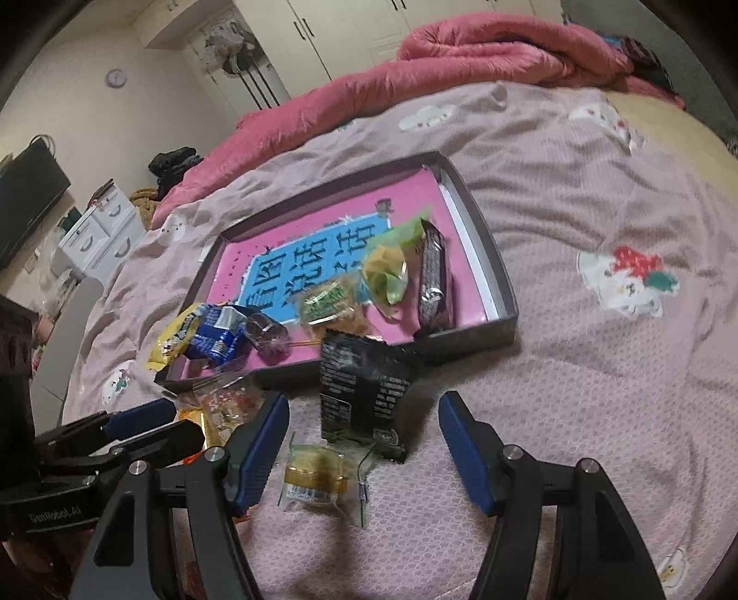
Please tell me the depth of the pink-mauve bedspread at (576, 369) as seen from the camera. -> approx. 118 millimetres
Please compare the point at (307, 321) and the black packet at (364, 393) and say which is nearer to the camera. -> the black packet at (364, 393)
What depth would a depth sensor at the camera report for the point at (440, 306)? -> approx. 143 millimetres
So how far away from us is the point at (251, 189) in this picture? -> approx. 427 millimetres
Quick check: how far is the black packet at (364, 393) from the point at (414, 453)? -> approx. 45 millimetres
